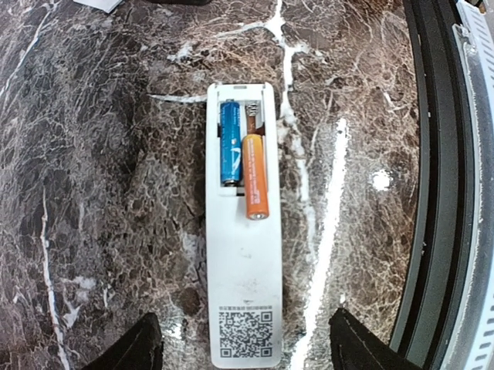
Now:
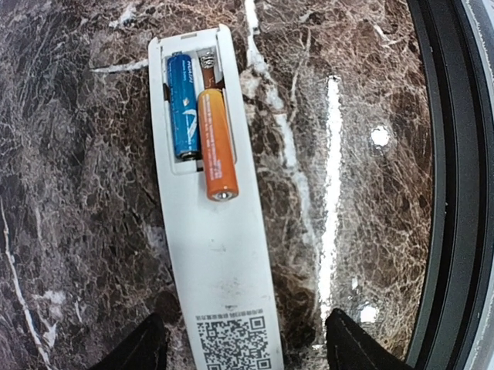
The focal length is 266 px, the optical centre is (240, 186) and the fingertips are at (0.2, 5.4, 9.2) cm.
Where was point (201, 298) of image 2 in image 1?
[225, 292]
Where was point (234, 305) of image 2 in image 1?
[250, 300]
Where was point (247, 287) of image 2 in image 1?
[263, 287]
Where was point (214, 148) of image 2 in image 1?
[255, 181]
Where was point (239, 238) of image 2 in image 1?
[262, 250]
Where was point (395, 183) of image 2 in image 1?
[383, 223]
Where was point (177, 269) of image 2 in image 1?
[212, 267]
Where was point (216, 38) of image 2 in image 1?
[262, 93]
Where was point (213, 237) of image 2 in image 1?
[243, 246]
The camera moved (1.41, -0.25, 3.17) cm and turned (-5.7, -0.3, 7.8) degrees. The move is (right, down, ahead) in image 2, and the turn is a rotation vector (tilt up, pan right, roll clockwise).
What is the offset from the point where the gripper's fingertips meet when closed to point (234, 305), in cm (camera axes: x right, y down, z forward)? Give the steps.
Same point in image 1: (250, 300)
Lens distortion: small
With the camera's turn undone = (250, 300) rotated by (5.7, 0.3, -7.8) degrees = (264, 268)
Disparity in y = 268 - 305 = -37 px
Pixels from centre = 268 - 186 = 82 px
Depth = (focal length * move down - pixels from centre * move ahead) / disparity = (266 * (-0.25) - 82 * 3.17) / (-37) = (-66.5 - 259.94) / (-37) = -326.44 / (-37) = 8.8 cm
Right of the camera ~ -0.2 cm
Down from the camera ~ 4.3 cm
From the fingertips = (right, down, depth) - fingertips = (-0.2, 4.3, 8.8) - (0.2, 5.4, 9.2) = (-0.4, -1.1, -0.4) cm
Would the fingertips close on that exact spot? maybe
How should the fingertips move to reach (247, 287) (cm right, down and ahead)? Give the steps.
Same point in image 1: (263, 287)
Lens distortion: small
With the camera's turn undone = (263, 287) rotated by (5.7, 0.3, -7.8) degrees = (275, 254)
Disparity in y = 254 - 287 = -33 px
Pixels from centre = 254 - 186 = 68 px
Depth = (focal length * move down - pixels from centre * move ahead) / disparity = (266 * (-0.25) - 68 * 3.17) / (-33) = (-66.5 - 215.56) / (-33) = -282.06 / (-33) = 8.5 cm
Right of the camera ~ 0.2 cm
Down from the camera ~ 3.5 cm
From the fingertips = (right, down, depth) - fingertips = (0.2, 3.5, 8.5) - (0.2, 5.4, 9.2) = (0.0, -1.9, -0.7) cm
Would the fingertips close on that exact spot? no
